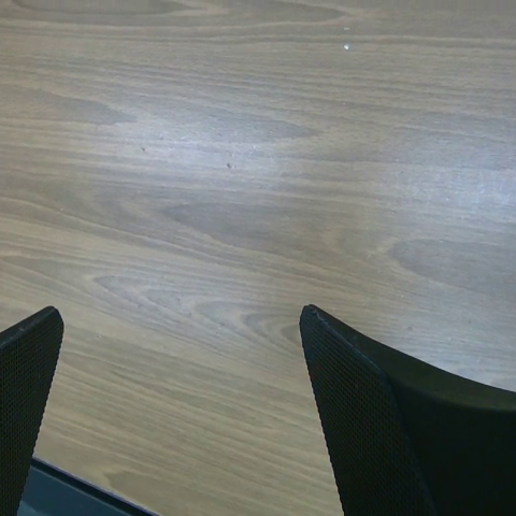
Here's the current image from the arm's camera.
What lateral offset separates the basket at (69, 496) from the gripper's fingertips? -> For the basket at (69, 496): 110mm left.
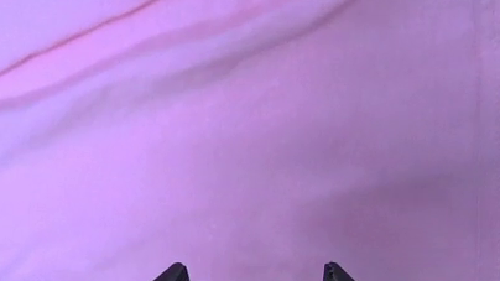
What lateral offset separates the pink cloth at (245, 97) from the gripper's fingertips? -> For the pink cloth at (245, 97): 4mm left.
